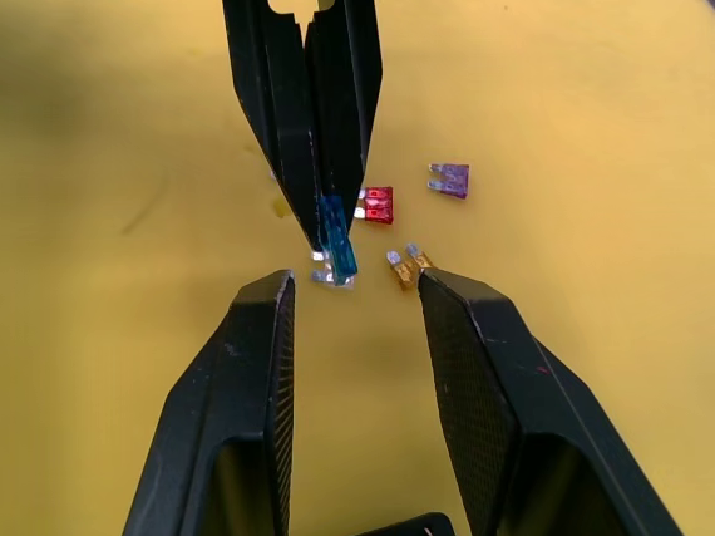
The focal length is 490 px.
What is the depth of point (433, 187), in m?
0.244
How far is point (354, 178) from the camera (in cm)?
10.9
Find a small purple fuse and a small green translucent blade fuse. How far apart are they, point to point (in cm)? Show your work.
Small purple fuse: at (454, 176), depth ≈ 24.1 cm
Small green translucent blade fuse: at (343, 259), depth ≈ 11.1 cm
Gap in the image plane ≈ 7.2 cm
Depth gap = 24.1 − 11.1 = 13.0 cm
Total distance = √(gap in the image plane² + depth gap²) = √(7.2² + 13.0²) = 14.9 cm
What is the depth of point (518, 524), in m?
0.065
